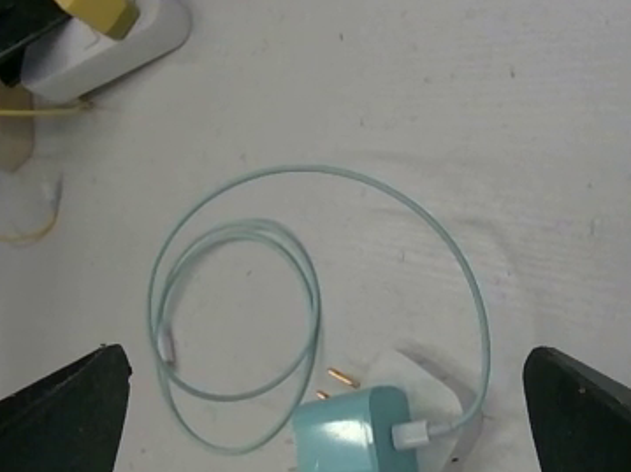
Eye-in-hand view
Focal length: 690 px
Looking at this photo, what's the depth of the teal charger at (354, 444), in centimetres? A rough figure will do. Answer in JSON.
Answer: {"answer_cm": 26}
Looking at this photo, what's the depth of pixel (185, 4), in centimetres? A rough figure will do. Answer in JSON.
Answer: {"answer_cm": 48}
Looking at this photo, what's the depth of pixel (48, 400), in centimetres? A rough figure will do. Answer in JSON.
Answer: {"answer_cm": 11}
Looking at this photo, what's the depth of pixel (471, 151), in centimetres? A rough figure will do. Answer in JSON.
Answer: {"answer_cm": 31}
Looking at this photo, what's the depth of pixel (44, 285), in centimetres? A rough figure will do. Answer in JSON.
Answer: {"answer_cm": 53}
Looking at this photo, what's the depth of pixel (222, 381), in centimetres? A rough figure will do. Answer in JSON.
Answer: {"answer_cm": 38}
